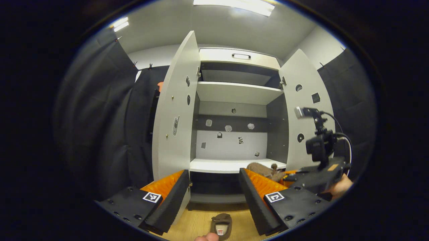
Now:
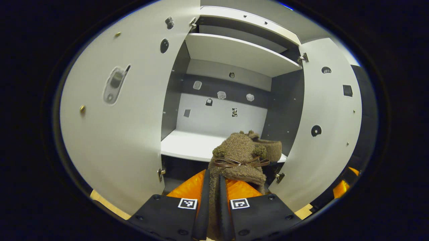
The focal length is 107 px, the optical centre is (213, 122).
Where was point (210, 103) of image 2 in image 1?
[220, 136]
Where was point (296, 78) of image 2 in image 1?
[282, 101]
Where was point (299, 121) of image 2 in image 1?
[289, 135]
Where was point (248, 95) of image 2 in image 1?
[249, 125]
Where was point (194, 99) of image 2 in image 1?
[207, 134]
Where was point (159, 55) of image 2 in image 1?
[187, 106]
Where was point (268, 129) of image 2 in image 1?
[270, 148]
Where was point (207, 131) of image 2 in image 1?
[221, 157]
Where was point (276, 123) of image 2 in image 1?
[274, 141]
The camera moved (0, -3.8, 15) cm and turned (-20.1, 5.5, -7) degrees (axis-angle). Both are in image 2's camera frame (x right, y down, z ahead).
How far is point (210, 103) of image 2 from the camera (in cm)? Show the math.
Match in image 1: (220, 136)
Lens distortion: small
Corrected for the turn = (220, 136) rotated by (20.1, -5.5, 7) degrees = (210, 98)
Shift in y = 98 - 103 = -5 px, too small to triangulate
Estimated depth: about 54.6 cm
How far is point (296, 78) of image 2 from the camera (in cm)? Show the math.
Match in image 1: (282, 101)
Lens distortion: too large to triangulate
Estimated depth: about 31.9 cm
